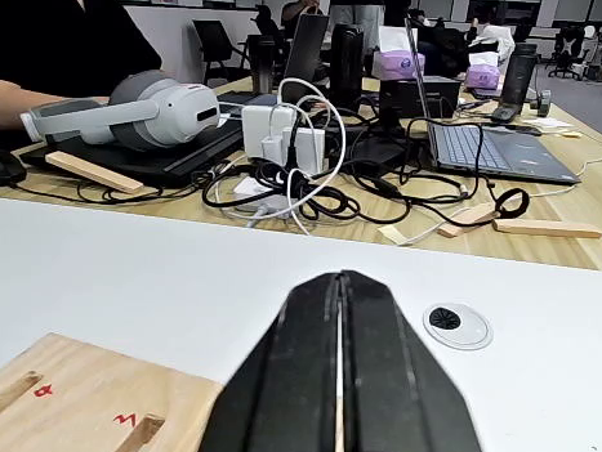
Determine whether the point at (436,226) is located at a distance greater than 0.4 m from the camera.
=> yes
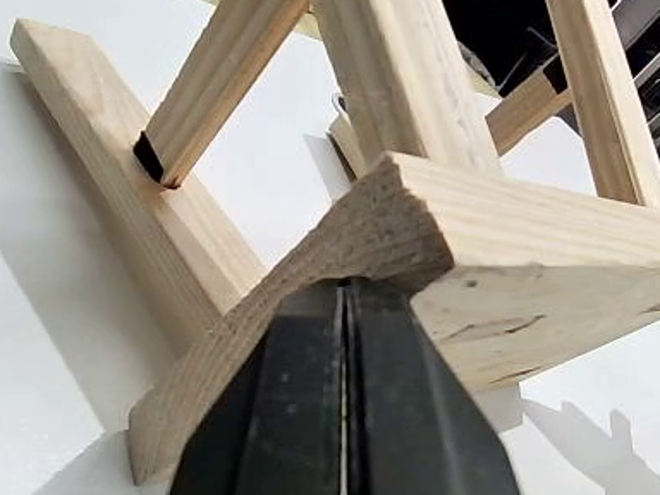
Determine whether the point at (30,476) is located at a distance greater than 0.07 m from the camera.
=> yes
